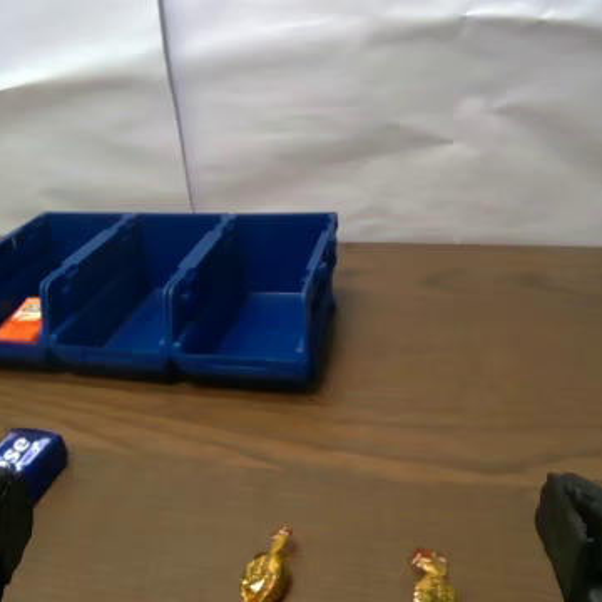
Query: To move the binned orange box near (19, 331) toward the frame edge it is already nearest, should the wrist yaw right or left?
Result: Right
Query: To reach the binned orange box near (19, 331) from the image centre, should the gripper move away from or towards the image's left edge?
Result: Towards
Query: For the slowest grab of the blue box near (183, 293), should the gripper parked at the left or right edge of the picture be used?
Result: Right
